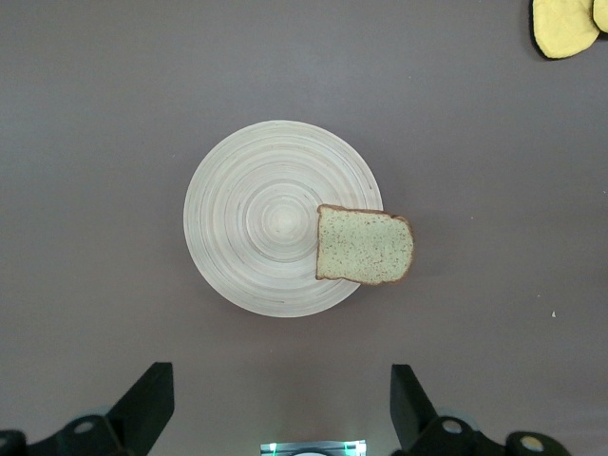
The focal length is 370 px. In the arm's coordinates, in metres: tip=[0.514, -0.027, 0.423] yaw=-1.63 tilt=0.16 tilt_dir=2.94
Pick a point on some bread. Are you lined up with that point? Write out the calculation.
Bread: at (366, 246)
Spot straight below the gripper: (306, 206)
Offset right in the picture ≈ 0.086 m
Offset up in the picture ≈ -0.052 m
Picture right, in the arm's axes = (cos(yaw), sin(yaw)) = (cos(-1.63), sin(-1.63)) = (-0.059, -0.998)
Picture up, in the arm's axes = (-sin(yaw), cos(yaw)) = (0.998, -0.059)
Move = offset right · picture right + offset up · picture up = 0.086 · (-0.059, -0.998) + (-0.052) · (0.998, -0.059) = (-0.057, -0.083) m
New position = tip + move = (0.514, -0.027) + (-0.057, -0.083) = (0.457, -0.110) m
Distance to move = √((-0.057)² + (-0.083)²) = 0.101 m
Lined up (within 0.02 m)? 0.101 ≥ 0.02, so no
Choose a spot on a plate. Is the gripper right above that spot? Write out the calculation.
Plate: at (258, 189)
Spot straight below the gripper: (306, 206)
Offset right in the picture ≈ -0.072 m
Offset up in the picture ≈ 0.027 m
Picture right, in the arm's axes = (cos(yaw), sin(yaw)) = (cos(-1.63), sin(-1.63)) = (-0.059, -0.998)
Picture up, in the arm's axes = (-sin(yaw), cos(yaw)) = (0.998, -0.059)
Move = offset right · picture right + offset up · picture up = -0.072 · (-0.059, -0.998) + 0.027 · (0.998, -0.059) = (0.031, 0.070) m
New position = tip + move = (0.514, -0.027) + (0.031, 0.070) = (0.545, 0.043) m
Distance to move = √(0.031² + 0.070²) = 0.077 m
Lined up (within 0.02 m)? 0.077 ≥ 0.02, so no
